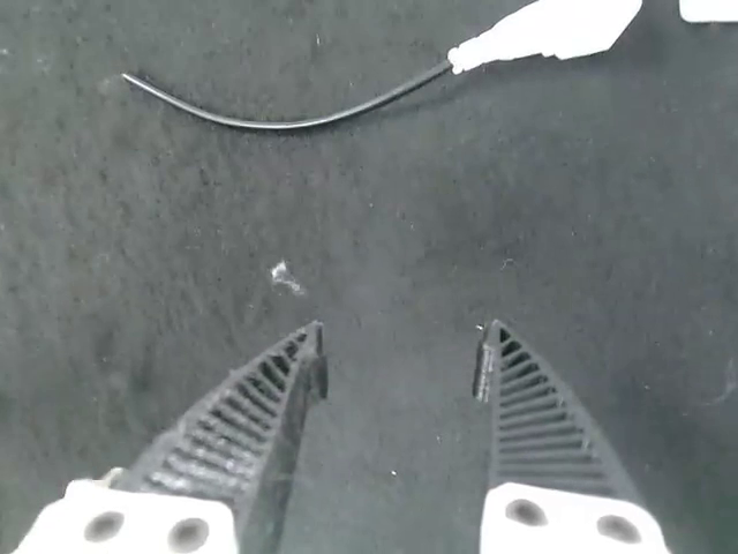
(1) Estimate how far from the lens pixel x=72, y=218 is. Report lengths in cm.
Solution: Depth: 19.8 cm.
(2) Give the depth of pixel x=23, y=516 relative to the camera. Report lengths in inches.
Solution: 7.5 in or so.
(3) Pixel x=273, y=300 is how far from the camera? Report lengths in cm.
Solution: Approximately 19.0 cm.
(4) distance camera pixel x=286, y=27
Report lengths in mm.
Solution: 198 mm, roughly.
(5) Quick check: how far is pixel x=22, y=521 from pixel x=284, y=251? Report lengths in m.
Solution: ~0.137 m
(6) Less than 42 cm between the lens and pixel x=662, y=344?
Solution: yes
